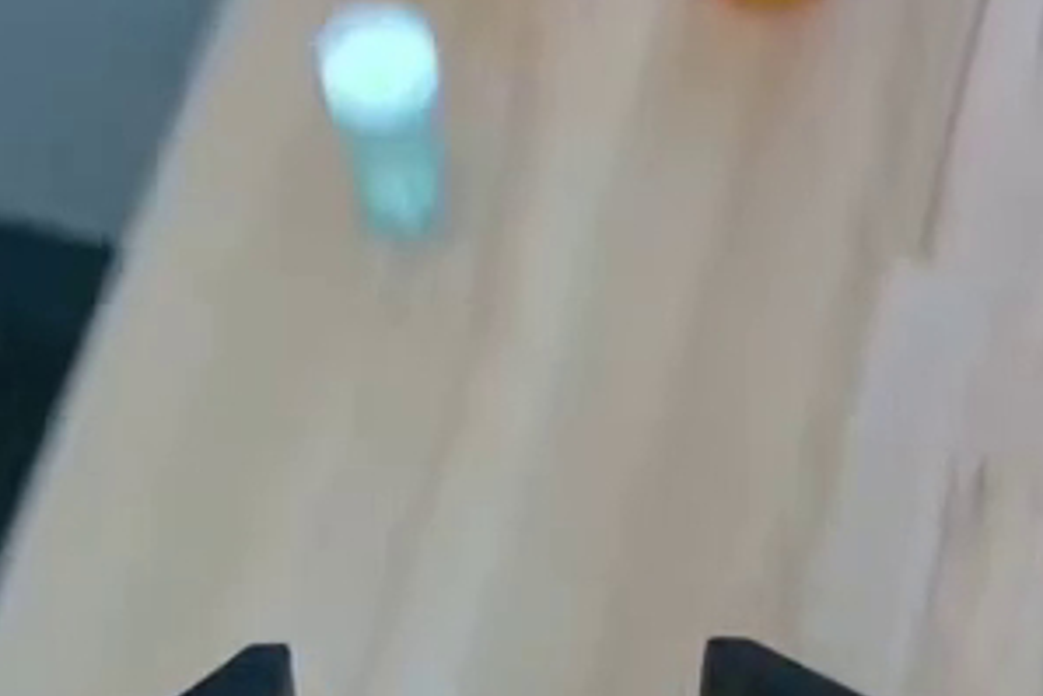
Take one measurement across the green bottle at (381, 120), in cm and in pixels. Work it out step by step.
True span ≈ 2.3 cm
Endpoints: (337, 127), (434, 113)
Span in pixels = √((434 - 337)² + (127 - 113)²) = 98 px
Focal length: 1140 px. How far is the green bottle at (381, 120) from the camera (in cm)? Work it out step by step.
Distance = focal length × true span / span in pixels = 1140 × 2.3 / 98 = 26.8 cm
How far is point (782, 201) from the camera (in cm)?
30.0
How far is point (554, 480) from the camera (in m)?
0.286
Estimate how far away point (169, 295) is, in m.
0.306
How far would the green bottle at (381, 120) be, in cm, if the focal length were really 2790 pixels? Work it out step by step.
Distance = focal length × true span / span in pixels = 2790 × 2.3 / 98 = 65.5 cm
